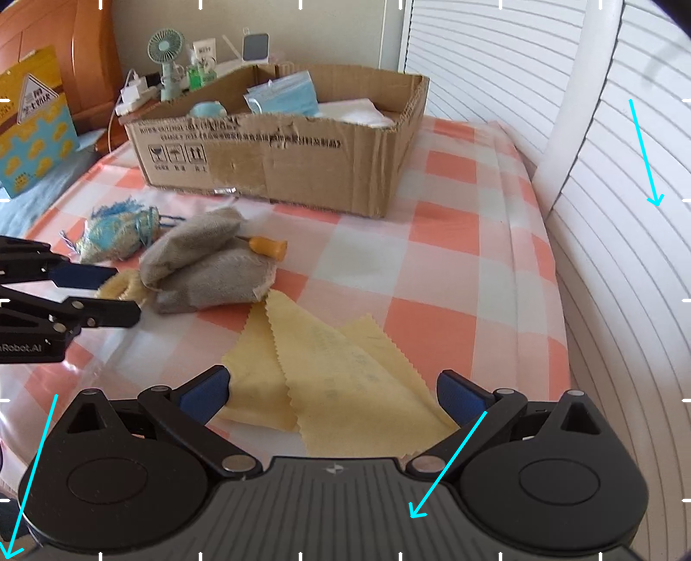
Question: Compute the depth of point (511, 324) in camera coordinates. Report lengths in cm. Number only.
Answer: 18.5

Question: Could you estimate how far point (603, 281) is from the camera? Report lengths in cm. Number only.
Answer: 23.7

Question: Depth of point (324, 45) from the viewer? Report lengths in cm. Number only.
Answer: 76.7

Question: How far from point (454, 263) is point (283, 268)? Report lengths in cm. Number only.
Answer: 12.0

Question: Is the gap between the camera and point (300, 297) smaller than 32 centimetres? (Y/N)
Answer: Y

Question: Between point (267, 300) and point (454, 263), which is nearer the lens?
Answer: point (267, 300)

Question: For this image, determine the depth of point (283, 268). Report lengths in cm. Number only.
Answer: 21.6

